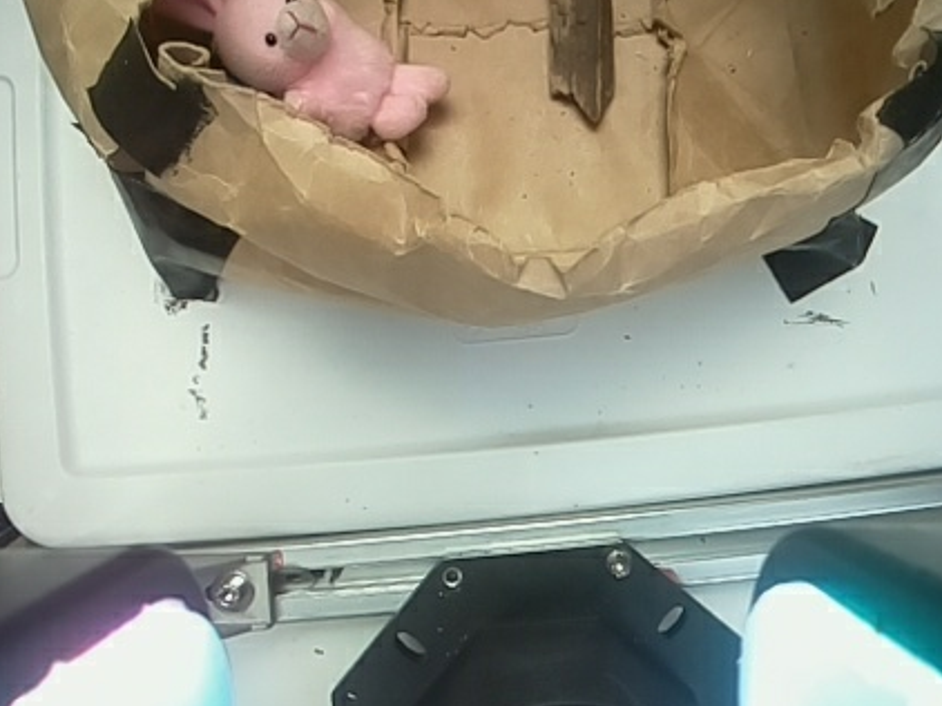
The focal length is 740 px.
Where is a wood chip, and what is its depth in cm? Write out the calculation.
Pixel: (581, 23)
Endpoints: (548, 29), (613, 27)
Size in pixels = √((613 − 548)² + (29 − 27)²) = 65 px
Real size ≈ 2.5 cm
Depth = focal length × real size / size in pixels = 740 × 2.5 / 65 = 28.5 cm
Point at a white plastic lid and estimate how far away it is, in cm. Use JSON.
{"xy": [489, 414], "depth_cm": 28.2}
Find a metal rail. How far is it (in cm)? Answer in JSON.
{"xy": [710, 530], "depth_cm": 27.7}
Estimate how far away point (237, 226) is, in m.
0.18
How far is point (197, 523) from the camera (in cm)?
28.1
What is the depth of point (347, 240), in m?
0.17
